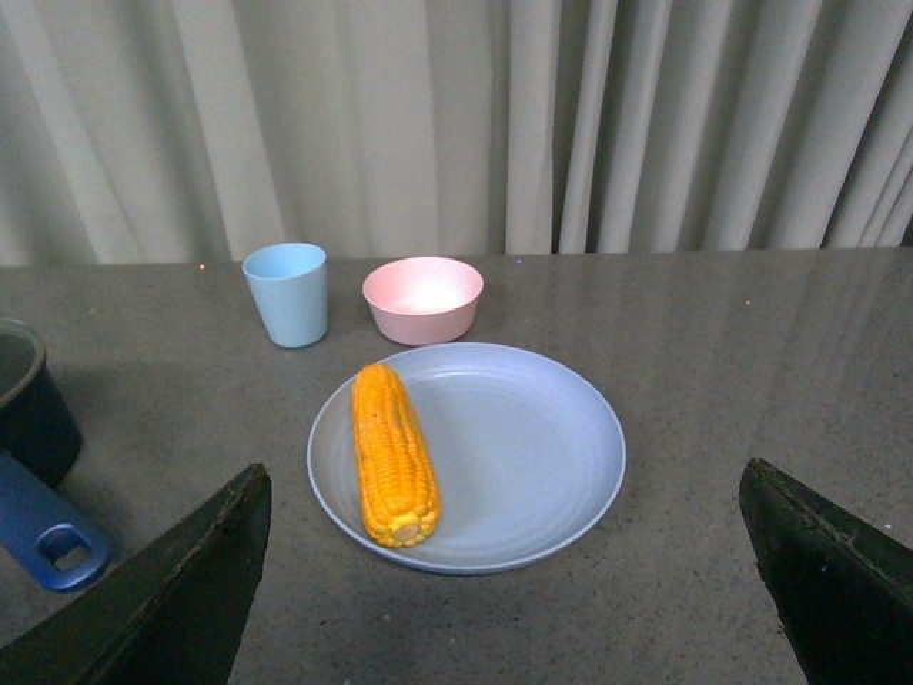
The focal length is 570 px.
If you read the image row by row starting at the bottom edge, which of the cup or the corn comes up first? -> the corn
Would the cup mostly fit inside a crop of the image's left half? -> yes
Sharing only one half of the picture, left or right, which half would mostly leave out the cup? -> right
